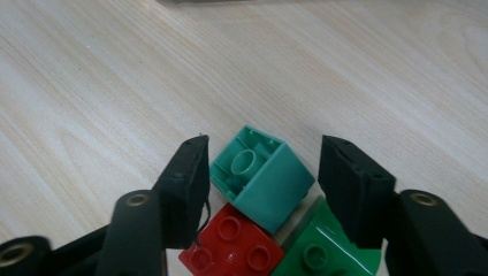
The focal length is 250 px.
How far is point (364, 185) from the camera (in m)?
0.068
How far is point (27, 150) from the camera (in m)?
0.134
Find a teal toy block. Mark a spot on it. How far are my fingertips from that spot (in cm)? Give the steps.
Where the fingertips would meet: pixel (263, 152), depth ≈ 11.2 cm
Teal toy block: pixel (261, 177), depth ≈ 9.7 cm
Forward = object depth − fingertip depth = 9.7 − 11.2 = -1.5 cm
Right of the fingertips ≈ -0.2 cm
Down from the fingertips ≈ 0.9 cm
Distance = √(forward² + right² + down²) = √((-1.5)² + (-0.2)² + 0.9²) = 1.8 cm
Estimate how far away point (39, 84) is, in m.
0.142
